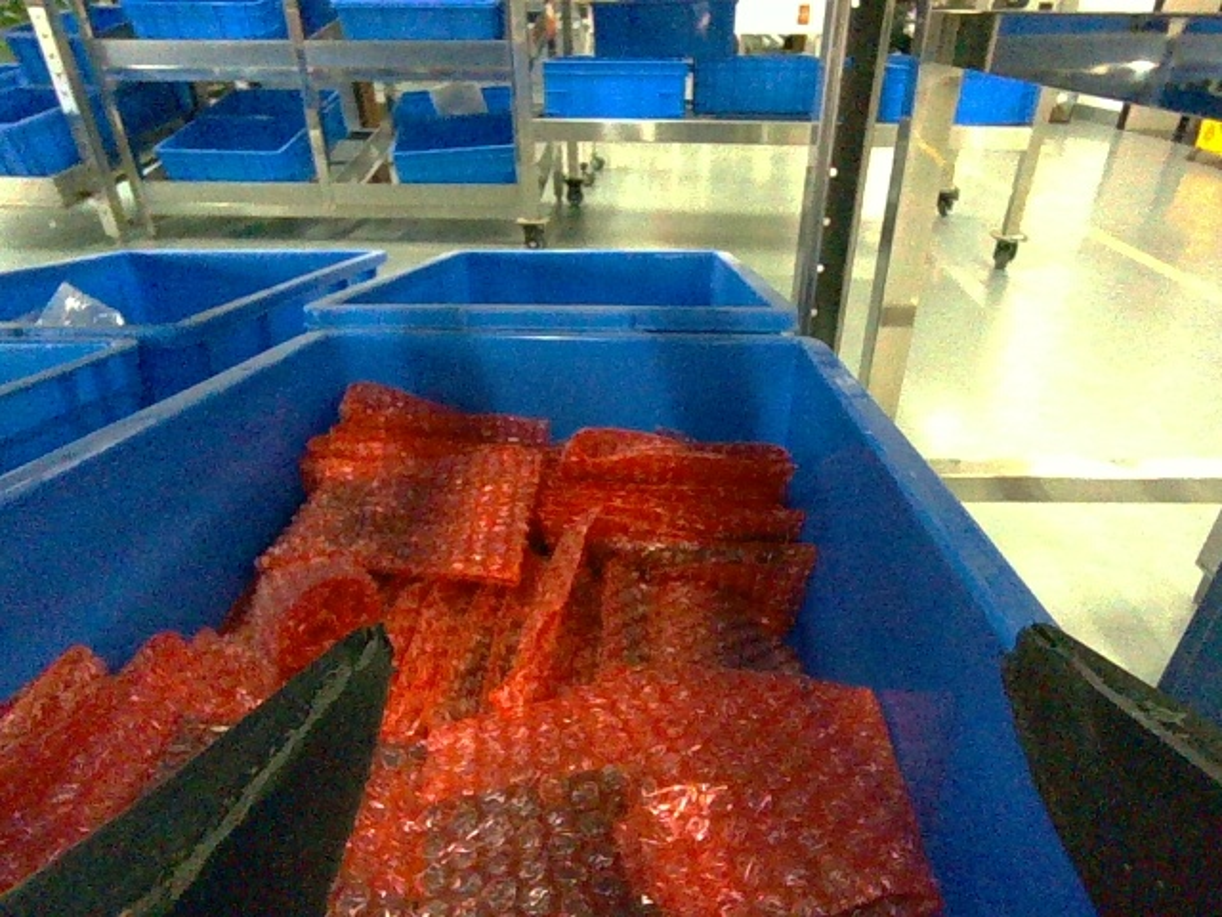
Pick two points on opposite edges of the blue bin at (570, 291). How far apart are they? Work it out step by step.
Physical size ≈ 34.7 cm
Edge pixels: (344, 291), (776, 291)
Size in pixels = 776 - 344 = 432 px
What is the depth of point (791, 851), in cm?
20.8
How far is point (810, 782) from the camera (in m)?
0.229
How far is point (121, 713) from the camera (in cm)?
24.1
